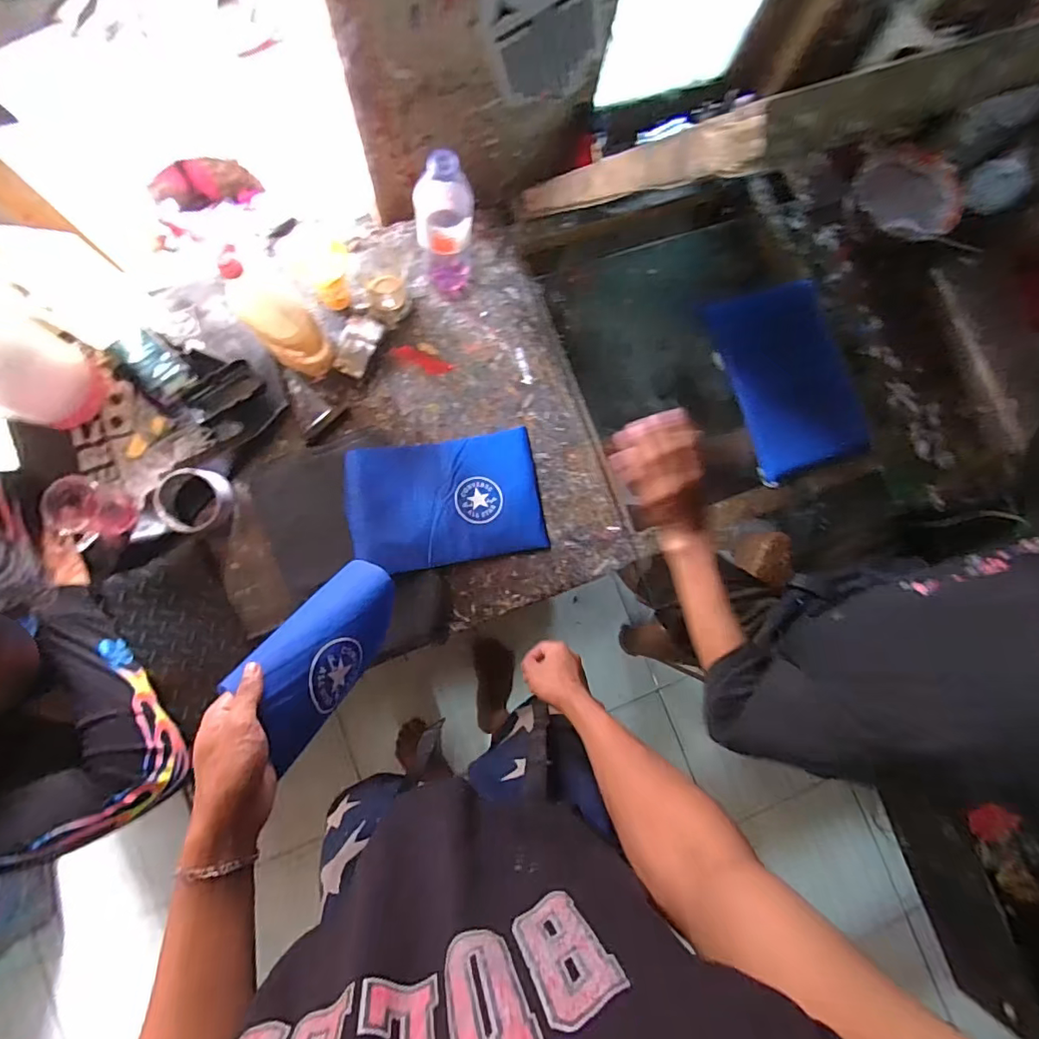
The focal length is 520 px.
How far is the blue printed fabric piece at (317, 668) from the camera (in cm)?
52.2
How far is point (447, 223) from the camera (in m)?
0.69
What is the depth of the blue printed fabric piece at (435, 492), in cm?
78.0
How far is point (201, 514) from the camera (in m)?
0.72
